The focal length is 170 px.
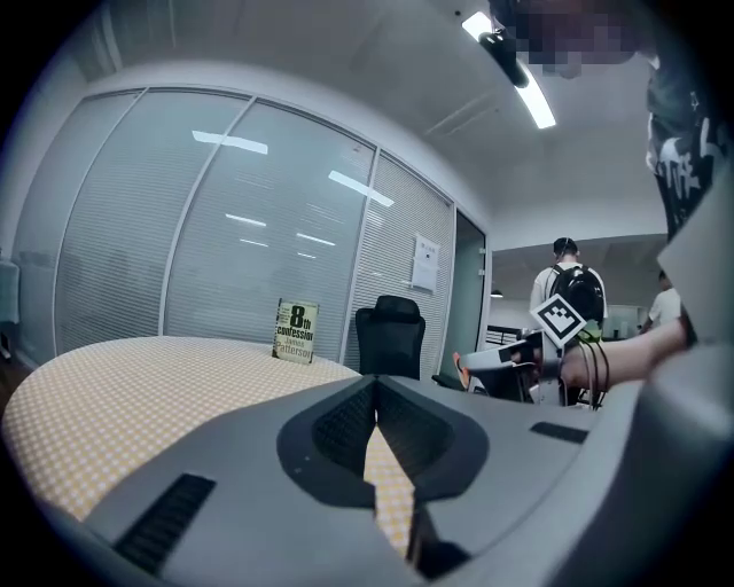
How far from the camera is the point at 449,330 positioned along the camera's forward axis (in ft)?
7.679

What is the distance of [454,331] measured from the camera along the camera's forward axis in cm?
231.0

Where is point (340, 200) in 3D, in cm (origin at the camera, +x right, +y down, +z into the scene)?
(-20.3, -64.3, 110.5)

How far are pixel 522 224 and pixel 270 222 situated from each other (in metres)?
3.247

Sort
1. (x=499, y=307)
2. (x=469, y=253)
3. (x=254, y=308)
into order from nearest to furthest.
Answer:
(x=254, y=308), (x=469, y=253), (x=499, y=307)

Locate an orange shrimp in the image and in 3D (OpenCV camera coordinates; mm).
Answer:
(461, 370), at (143, 122, 236)

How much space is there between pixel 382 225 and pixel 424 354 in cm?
122.9

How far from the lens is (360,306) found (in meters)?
1.198

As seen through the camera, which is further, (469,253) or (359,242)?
(469,253)

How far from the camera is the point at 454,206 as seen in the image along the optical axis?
1803 mm

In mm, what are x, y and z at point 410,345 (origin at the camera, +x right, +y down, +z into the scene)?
(284, 372, 1164)

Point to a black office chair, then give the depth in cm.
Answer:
[390,334], 113.4 cm

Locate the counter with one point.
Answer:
(139, 391)

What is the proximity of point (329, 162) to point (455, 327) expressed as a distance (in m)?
2.450

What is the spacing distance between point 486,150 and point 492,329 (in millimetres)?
2953

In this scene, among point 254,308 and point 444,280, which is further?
point 444,280

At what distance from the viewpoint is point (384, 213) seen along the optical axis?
1.307 meters

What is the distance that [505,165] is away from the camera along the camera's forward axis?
2.078 m

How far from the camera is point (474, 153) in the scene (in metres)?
2.061

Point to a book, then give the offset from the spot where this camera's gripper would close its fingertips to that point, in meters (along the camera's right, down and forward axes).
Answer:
[296,331], offset (-0.300, 0.104, 0.544)

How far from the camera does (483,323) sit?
2183 mm
